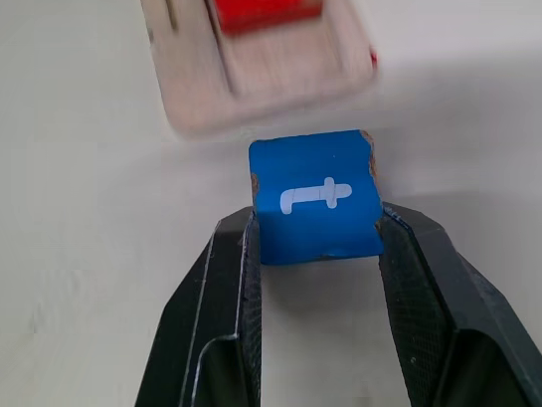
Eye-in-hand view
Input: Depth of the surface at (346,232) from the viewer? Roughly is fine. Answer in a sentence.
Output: The surface at (346,232) is at a depth of 92 millimeters.
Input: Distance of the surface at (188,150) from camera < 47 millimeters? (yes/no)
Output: No
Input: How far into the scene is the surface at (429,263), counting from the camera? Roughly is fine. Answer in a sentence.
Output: From the lens, the surface at (429,263) is about 69 millimeters away.
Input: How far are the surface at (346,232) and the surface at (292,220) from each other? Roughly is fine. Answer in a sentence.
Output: A string stretched from the surface at (346,232) to the surface at (292,220) would measure 13 millimeters.
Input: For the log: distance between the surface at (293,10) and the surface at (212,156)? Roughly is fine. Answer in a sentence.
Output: The segment joining the surface at (293,10) and the surface at (212,156) has a length of 51 millimeters.
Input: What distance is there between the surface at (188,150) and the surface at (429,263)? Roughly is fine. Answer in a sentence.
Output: Measured point to point, the surface at (188,150) and the surface at (429,263) are 73 millimeters apart.
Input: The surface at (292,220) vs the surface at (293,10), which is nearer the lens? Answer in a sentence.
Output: Of the two, the surface at (292,220) and the surface at (293,10), the one nearest the camera is the surface at (292,220).
